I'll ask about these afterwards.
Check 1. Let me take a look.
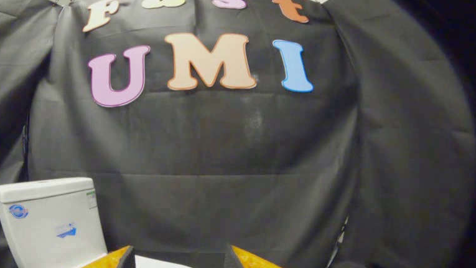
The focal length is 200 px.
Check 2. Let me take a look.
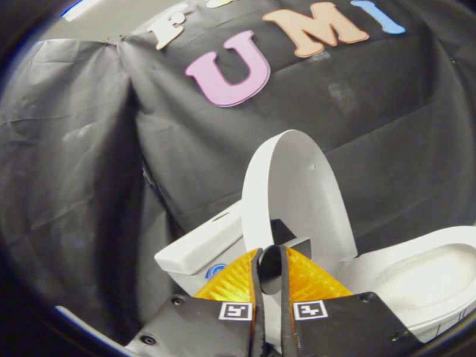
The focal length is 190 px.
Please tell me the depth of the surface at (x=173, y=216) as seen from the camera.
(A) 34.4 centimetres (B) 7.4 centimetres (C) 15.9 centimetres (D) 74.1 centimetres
D
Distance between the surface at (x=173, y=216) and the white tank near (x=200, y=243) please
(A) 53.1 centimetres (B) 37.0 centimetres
A
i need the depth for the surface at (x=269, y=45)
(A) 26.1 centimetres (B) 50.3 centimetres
B
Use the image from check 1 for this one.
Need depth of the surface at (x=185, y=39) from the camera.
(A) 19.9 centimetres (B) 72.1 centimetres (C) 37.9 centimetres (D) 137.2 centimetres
B
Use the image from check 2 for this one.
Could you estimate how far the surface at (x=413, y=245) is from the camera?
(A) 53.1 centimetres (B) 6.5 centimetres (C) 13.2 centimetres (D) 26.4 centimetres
D
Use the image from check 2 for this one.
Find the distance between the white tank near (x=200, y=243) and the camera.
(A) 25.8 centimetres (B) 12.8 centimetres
A
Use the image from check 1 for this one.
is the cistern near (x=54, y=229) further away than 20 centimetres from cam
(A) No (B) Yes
B
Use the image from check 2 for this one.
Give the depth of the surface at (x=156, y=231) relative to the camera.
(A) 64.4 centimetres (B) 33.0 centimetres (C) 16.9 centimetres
A
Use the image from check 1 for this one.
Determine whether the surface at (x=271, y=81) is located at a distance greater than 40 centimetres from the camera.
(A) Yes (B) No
A
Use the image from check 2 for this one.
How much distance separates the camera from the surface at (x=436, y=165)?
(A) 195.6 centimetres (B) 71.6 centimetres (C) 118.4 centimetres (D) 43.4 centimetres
D
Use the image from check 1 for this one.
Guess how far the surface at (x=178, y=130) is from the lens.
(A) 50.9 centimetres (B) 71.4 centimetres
B
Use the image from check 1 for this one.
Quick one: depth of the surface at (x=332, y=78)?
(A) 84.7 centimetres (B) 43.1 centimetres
A
